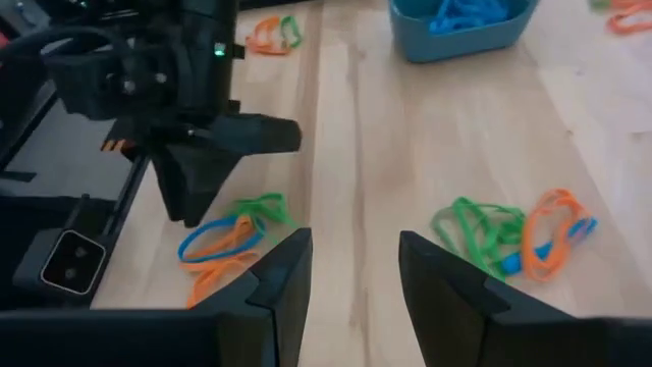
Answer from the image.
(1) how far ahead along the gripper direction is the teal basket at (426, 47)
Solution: The approach depth from the fingertips to the teal basket is about 28.8 centimeters.
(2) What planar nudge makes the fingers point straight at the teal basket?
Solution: Getting the TCP in line with the teal basket takes 9.6 centimeters to the right and 7.0 centimeters up.
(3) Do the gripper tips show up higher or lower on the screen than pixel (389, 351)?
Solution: The gripper tips are higher in the image.
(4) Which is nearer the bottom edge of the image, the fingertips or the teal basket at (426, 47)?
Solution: The fingertips are closer to the bottom edge than the teal basket at (426, 47).
